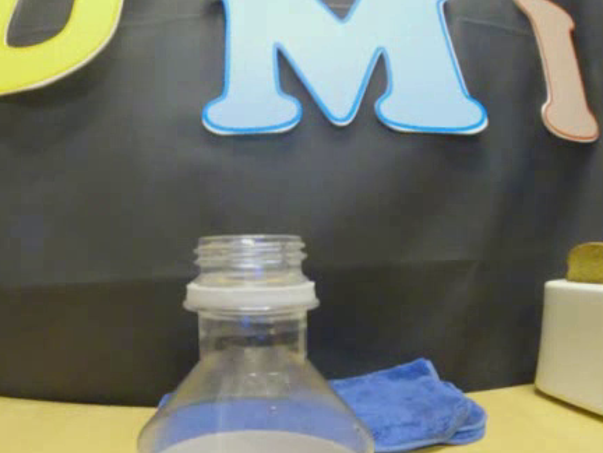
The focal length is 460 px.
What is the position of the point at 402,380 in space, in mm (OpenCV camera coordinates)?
(130, 212, 512)

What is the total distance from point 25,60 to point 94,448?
0.581 m

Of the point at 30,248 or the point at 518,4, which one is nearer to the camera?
the point at 30,248

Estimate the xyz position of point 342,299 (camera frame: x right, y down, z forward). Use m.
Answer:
(0.051, 0.099, 0.528)

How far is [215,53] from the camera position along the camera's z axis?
53.4cm

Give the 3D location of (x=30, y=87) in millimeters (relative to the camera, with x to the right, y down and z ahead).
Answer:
(-359, -230, 503)

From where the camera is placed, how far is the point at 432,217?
0.549 meters

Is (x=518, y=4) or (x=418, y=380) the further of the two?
(x=518, y=4)

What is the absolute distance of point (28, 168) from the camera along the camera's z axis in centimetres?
49.5

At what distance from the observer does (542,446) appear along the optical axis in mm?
361

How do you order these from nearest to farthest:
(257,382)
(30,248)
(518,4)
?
1. (257,382)
2. (30,248)
3. (518,4)

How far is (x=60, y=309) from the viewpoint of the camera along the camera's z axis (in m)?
0.492

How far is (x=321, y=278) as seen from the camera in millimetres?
525

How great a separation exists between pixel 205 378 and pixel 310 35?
0.558 meters

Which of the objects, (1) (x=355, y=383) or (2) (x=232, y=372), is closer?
(2) (x=232, y=372)

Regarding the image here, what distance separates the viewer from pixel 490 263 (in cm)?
55.8

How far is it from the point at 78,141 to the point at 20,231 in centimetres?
15.1

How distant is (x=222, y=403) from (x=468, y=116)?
0.580 metres

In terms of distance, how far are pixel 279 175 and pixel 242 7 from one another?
0.276m

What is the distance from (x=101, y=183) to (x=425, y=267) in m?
0.417

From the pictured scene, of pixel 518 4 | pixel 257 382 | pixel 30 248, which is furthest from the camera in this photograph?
pixel 518 4

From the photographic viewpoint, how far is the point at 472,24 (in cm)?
59.5

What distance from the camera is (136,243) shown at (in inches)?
19.82
